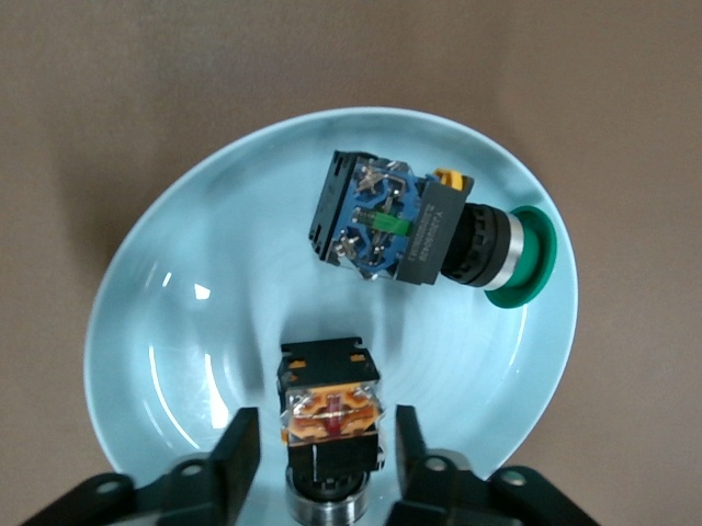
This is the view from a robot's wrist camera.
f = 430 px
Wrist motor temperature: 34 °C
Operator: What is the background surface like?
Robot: A plain brown surface
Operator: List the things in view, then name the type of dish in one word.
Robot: Plate
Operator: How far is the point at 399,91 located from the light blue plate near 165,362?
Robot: That's roughly 5.0 inches.
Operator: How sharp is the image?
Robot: The image is a little soft and grainy.
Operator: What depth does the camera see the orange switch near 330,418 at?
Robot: Roughly 5.7 inches from the viewpoint.
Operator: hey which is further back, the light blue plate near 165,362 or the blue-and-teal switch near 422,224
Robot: That's the light blue plate.
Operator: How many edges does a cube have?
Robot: A cube has 12 edges.
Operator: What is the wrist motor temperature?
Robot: The wrist motor temperature is 34 °C.
